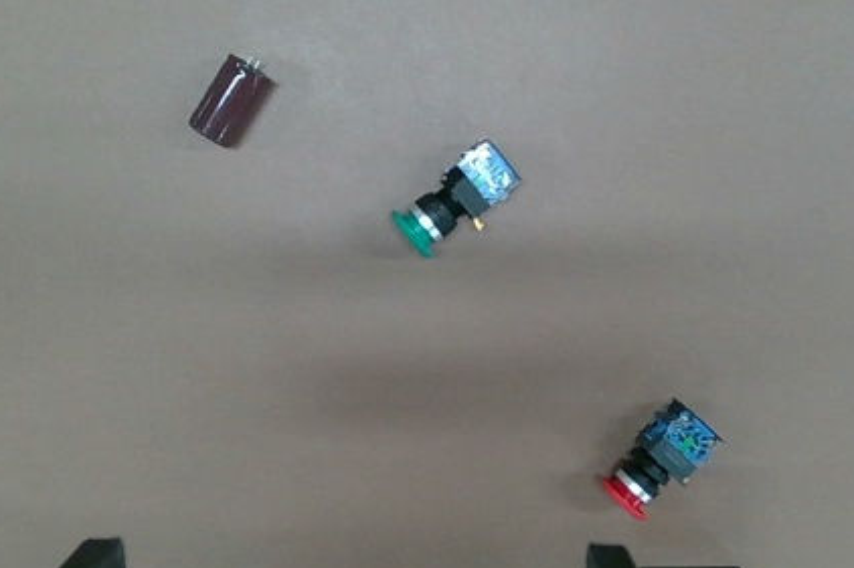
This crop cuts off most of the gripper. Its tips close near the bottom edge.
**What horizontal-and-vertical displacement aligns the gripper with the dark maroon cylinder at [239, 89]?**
Left: 9.2 centimetres / up: 13.6 centimetres.

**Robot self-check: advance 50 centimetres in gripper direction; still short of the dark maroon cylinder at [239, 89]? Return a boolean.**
False

